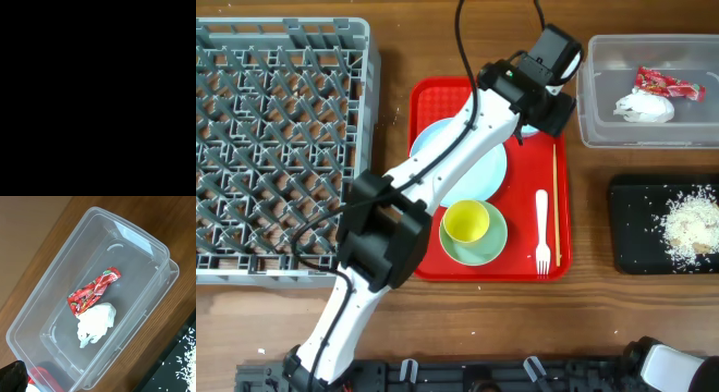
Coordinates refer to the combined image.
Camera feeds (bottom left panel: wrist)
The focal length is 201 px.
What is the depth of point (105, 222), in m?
0.39
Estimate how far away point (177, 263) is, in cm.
39.4
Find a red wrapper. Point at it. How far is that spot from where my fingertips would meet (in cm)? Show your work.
Where the fingertips would meet: at (122, 371), depth ≈ 9.5 cm
Red wrapper: at (92, 291), depth ≈ 43.1 cm
Ahead = object depth - fingertip depth = 43.1 - 9.5 = 33.6 cm
Right of the fingertips ≈ -6.4 cm
Down from the fingertips ≈ -4.7 cm
Distance = √(ahead² + right² + down²) = √(33.6² + (-6.4)² + (-4.7)²) = 34.5 cm
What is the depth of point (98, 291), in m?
0.43
